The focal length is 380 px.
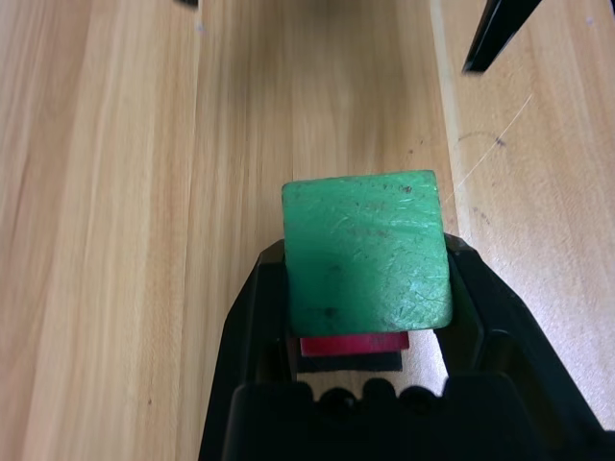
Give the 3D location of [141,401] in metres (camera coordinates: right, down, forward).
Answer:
(-0.081, 0.082, 0.184)

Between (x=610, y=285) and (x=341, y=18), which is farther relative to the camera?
(x=341, y=18)

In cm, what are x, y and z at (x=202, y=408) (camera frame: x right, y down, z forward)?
(-5.0, 8.3, 17.9)

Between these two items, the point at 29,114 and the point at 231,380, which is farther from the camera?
the point at 29,114

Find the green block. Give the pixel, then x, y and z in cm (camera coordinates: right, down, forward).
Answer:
[368,251], at (1.6, 0.5, 10.0)

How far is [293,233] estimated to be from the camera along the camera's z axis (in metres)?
0.104

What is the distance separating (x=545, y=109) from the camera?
190 mm

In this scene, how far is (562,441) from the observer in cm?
6.1

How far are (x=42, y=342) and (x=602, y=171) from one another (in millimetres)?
293

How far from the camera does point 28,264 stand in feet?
0.690

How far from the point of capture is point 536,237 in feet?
0.576

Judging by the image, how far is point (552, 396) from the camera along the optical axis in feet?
0.219

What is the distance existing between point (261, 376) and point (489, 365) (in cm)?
5.0

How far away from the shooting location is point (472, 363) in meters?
0.085

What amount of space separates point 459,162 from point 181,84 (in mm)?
164

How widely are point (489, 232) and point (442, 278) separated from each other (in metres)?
0.098

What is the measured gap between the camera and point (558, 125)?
18.7 centimetres

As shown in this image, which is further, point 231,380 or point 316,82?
point 316,82
